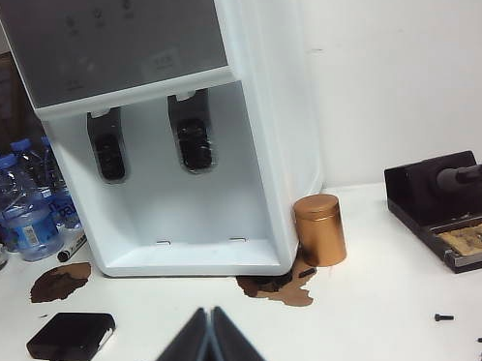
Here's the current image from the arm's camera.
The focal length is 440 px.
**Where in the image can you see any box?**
x=71, y=336

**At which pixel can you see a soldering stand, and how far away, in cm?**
x=441, y=209, 45.4cm

